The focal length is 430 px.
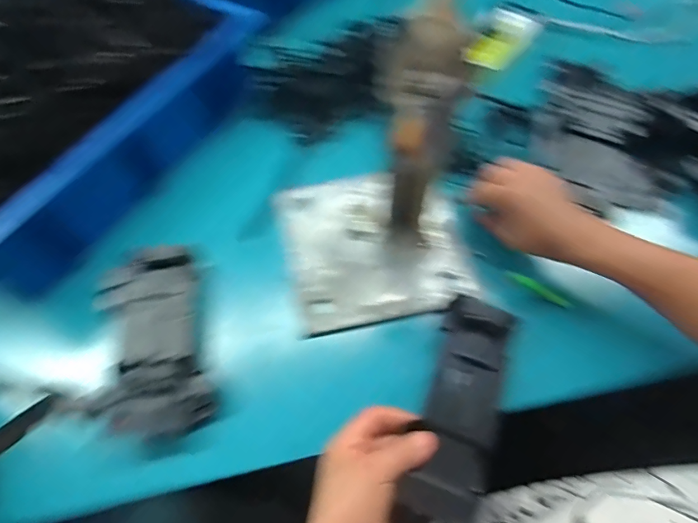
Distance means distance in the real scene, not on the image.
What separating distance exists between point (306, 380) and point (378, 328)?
9.3cm

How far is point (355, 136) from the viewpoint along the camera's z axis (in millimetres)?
589

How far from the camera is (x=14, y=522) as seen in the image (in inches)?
14.89

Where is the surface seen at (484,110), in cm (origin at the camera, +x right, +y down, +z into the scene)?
(17.9, -20.0, 57.3)

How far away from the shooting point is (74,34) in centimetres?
46.3

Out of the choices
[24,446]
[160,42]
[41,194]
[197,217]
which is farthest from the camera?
[197,217]

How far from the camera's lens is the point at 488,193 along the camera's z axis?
46.9 cm

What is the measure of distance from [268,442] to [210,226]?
1.036ft

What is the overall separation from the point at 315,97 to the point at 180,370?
0.387 meters

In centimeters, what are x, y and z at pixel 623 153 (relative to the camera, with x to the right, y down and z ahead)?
(34.0, -13.4, 53.6)

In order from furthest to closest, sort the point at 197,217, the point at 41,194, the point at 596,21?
1. the point at 596,21
2. the point at 197,217
3. the point at 41,194

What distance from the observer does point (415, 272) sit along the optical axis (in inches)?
18.94

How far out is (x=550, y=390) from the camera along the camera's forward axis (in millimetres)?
417

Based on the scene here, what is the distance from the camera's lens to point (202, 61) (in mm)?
558

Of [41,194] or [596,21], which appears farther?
[596,21]

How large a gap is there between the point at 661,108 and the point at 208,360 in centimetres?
61.4

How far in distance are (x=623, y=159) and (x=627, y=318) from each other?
21.2cm

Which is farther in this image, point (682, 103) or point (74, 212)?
point (682, 103)

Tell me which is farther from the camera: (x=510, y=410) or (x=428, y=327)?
(x=428, y=327)

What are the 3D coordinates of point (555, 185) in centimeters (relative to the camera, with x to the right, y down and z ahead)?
(22.1, -8.1, 46.3)

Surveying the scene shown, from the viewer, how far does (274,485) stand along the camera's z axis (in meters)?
0.430

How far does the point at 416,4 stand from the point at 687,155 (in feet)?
1.898

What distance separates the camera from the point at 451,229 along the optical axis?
51.5cm
